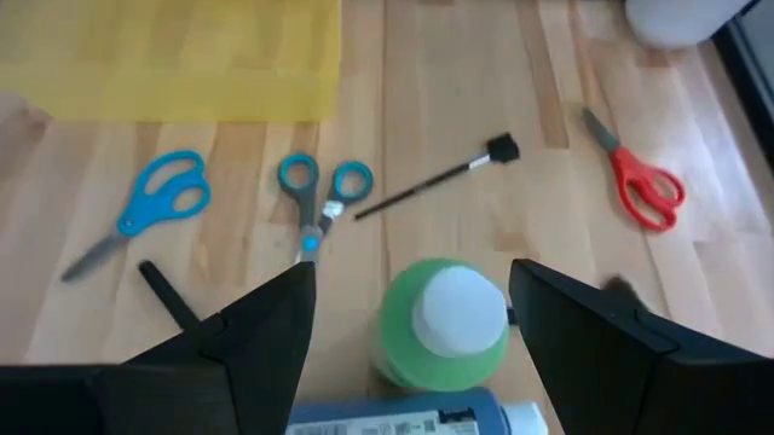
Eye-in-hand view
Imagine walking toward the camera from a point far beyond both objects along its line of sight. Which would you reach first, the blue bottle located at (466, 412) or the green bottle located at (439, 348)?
the blue bottle

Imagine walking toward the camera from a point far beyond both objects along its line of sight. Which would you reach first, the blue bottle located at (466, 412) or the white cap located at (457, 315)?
the blue bottle

